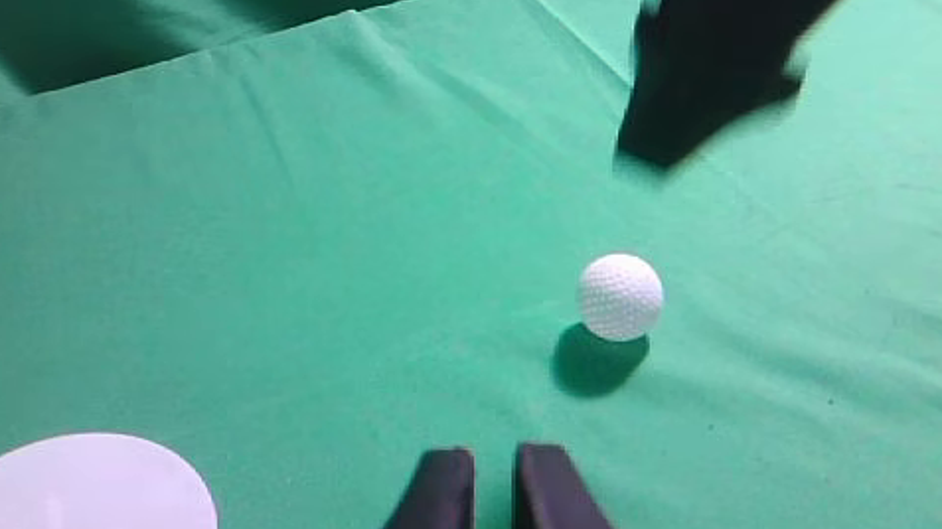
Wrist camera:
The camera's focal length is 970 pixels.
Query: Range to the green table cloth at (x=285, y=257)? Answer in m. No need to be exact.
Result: 0.53 meters.
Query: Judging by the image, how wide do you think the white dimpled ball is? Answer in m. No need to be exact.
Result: 0.04 meters.
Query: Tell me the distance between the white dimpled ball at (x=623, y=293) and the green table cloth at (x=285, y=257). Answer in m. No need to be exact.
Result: 0.20 meters.
